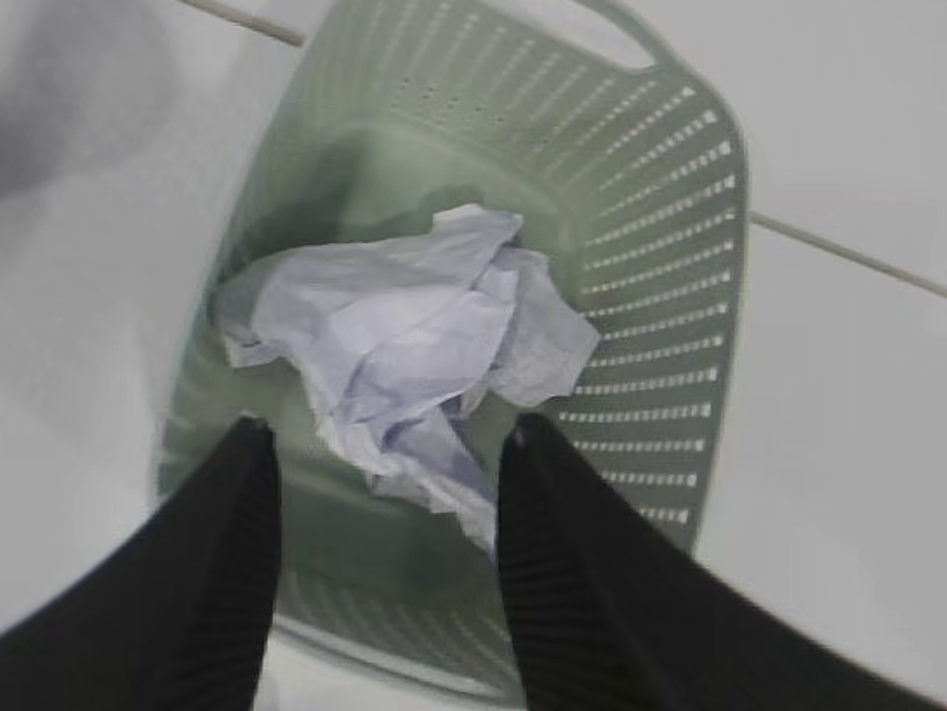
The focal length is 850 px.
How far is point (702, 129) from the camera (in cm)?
29.6
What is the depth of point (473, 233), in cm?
30.3
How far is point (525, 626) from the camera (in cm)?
10.4
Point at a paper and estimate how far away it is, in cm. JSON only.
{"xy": [409, 338], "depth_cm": 26.9}
